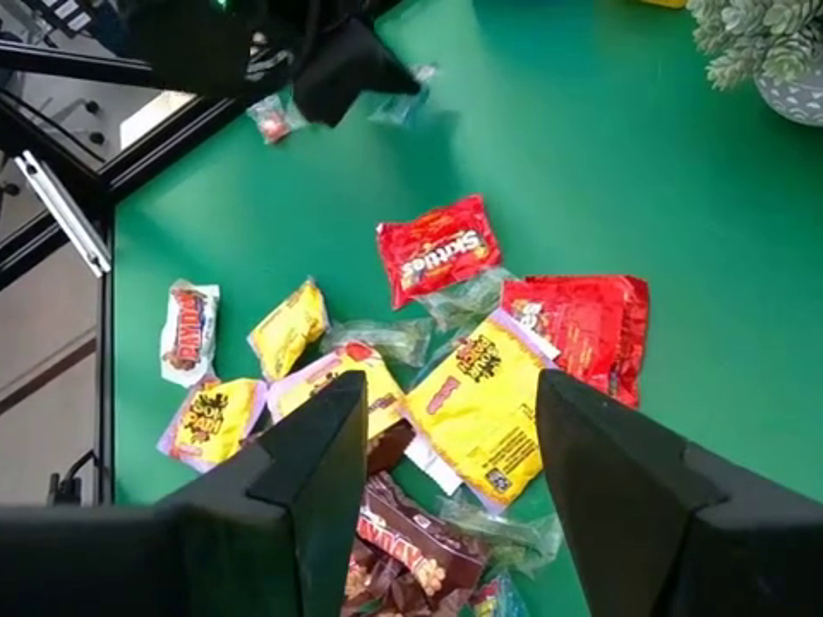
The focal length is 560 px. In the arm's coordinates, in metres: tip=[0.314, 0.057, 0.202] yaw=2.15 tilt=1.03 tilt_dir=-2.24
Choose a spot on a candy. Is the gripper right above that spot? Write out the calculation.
Candy: pixel (438, 249)
Spot straight below the gripper: (630, 569)
Error right in the image: about -0.082 m
Error up in the image: about 0.211 m
Image right, in the arm's axes = (cos(yaw), sin(yaw)) = (cos(2.15), sin(2.15)) = (-0.547, 0.837)
Image up, in the arm's axes = (-sin(yaw), cos(yaw)) = (-0.837, -0.547)
Move = error right * image right + error up * image up = -0.082 * (-0.547, 0.837) + 0.211 * (-0.837, -0.547) = (-0.132, -0.184) m
New position = tip + move = (0.314, 0.057) + (-0.132, -0.184) = (0.182, -0.127) m
Length of the move = sqrt((-0.132)^2 + (-0.184)^2) = 0.226 m
Lined up (within 0.02 m)? 0.226 >= 0.02, so no
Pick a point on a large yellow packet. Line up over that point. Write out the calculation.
Large yellow packet: pixel (216, 419)
Spot straight below the gripper: (630, 569)
Error right in the image: about -0.245 m
Error up in the image: about 0.109 m
Image right, in the arm's axes = (cos(yaw), sin(yaw)) = (cos(2.15), sin(2.15)) = (-0.547, 0.837)
Image up, in the arm's axes = (-sin(yaw), cos(yaw)) = (-0.837, -0.547)
Move = error right * image right + error up * image up = -0.245 * (-0.547, 0.837) + 0.109 * (-0.837, -0.547) = (0.043, -0.265) m
New position = tip + move = (0.314, 0.057) + (0.043, -0.265) = (0.357, -0.208) m
Length of the move = sqrt(0.043^2 + (-0.265)^2) = 0.268 m
Lined up before moving (within 0.02 m)? 0.268 >= 0.02, so no
